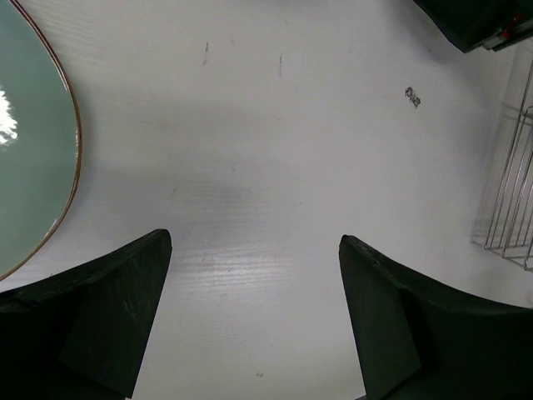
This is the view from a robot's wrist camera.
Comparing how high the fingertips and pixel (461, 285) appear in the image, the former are higher.
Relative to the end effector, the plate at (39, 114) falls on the left.
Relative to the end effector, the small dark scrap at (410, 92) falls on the right.
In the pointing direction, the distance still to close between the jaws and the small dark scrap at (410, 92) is 0.237 m.
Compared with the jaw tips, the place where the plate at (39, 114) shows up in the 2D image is higher.
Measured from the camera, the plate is 0.184 m away.
